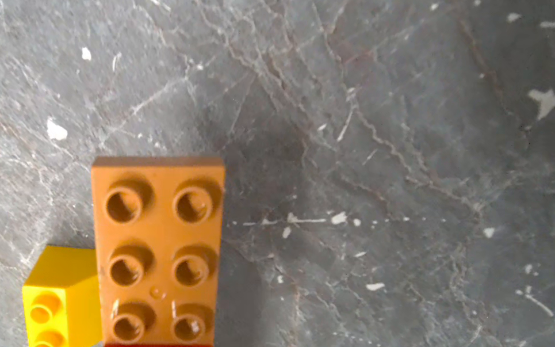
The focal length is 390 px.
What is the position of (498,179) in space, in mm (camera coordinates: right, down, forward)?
(76, 4, 172)

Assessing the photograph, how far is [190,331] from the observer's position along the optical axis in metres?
0.10

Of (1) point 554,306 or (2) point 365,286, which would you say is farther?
(1) point 554,306

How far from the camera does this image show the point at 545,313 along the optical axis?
0.20m

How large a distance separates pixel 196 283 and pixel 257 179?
63 millimetres

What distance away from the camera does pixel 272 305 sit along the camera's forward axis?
0.17m

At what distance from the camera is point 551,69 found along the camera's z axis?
0.16 meters

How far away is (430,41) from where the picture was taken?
14.9 cm

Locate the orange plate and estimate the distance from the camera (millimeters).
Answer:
(157, 247), 90 millimeters

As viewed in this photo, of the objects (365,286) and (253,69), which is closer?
(253,69)

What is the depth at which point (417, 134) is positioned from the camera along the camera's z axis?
15.9 cm

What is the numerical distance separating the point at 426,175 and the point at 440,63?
36mm

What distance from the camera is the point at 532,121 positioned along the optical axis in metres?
0.17

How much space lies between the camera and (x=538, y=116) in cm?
16.7

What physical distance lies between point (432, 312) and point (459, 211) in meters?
0.04

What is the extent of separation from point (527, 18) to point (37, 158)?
6.49 inches

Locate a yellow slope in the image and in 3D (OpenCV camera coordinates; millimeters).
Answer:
(61, 307), at (-75, 43, 118)

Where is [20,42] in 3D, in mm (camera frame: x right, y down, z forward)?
(-83, -41, 116)
